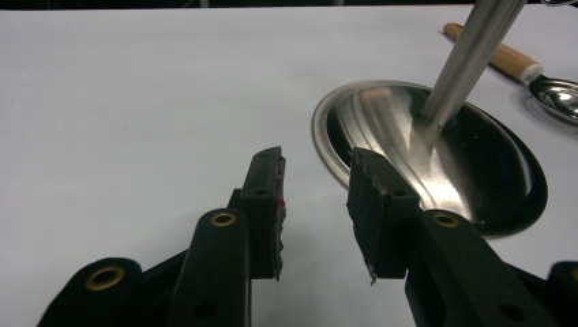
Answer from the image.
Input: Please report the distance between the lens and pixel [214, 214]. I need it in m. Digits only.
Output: 0.073
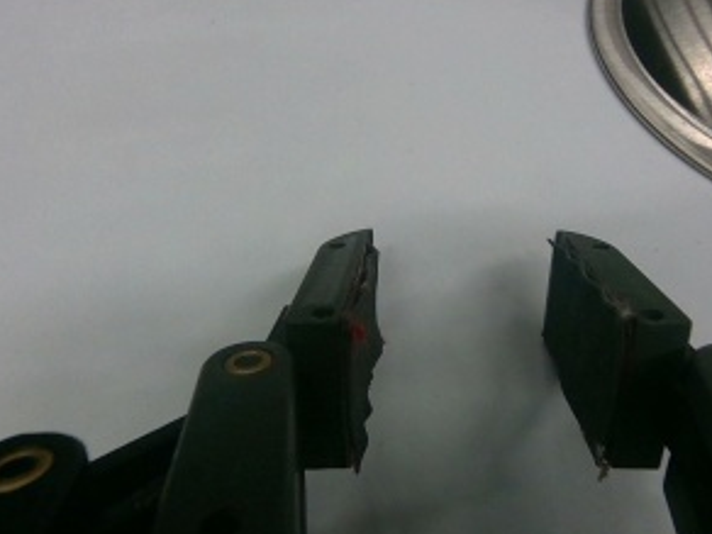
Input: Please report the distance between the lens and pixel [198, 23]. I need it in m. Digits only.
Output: 0.169
